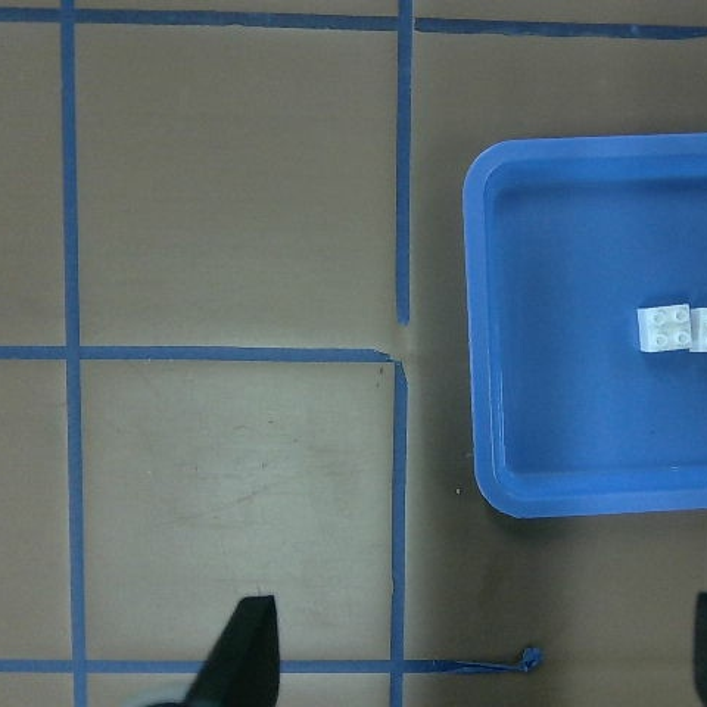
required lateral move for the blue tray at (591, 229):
right
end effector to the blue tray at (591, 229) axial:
14.3 in
